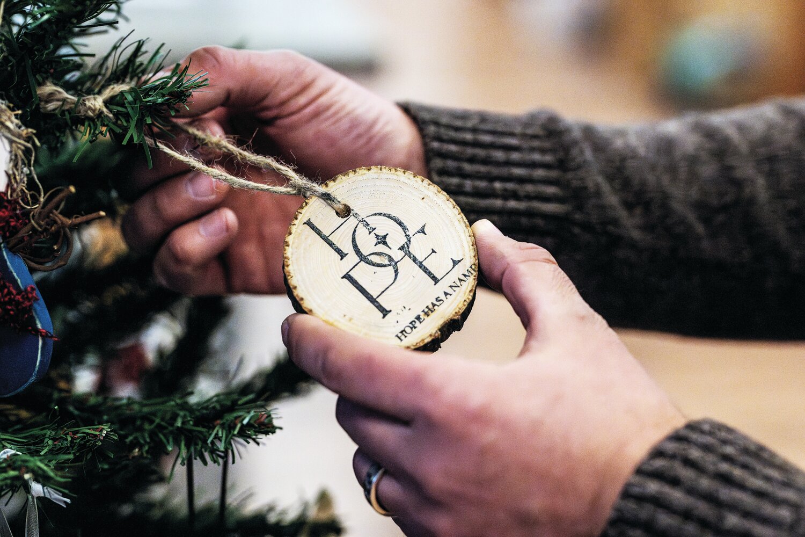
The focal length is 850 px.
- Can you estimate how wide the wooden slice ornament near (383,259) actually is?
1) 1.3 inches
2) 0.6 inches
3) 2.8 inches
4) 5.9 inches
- 3
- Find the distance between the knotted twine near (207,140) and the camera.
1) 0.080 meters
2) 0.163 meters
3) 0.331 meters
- 3
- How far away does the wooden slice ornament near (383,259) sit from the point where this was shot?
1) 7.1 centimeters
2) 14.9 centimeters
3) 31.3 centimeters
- 3
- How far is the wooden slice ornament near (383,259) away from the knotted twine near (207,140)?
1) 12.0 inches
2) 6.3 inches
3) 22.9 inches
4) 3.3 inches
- 4
